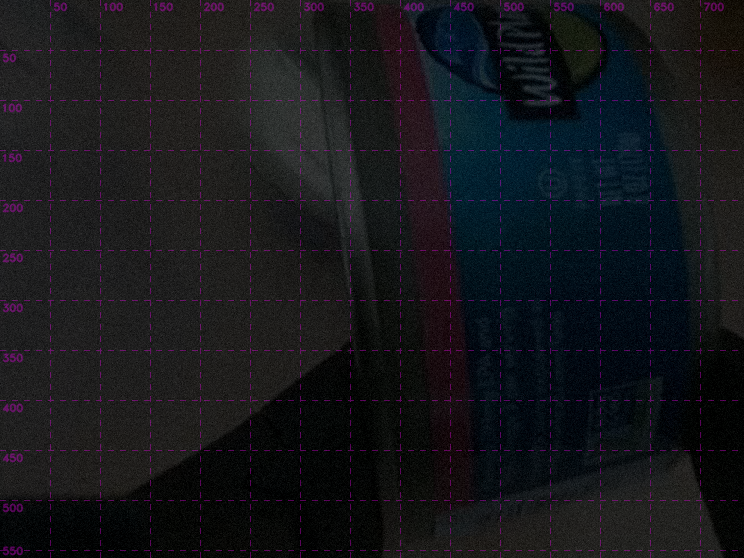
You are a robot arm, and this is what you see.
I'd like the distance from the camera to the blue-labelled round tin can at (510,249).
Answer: around 7.4 cm
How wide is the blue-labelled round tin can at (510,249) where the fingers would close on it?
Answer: around 4.2 cm
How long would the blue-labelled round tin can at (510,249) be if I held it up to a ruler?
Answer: around 6.4 cm
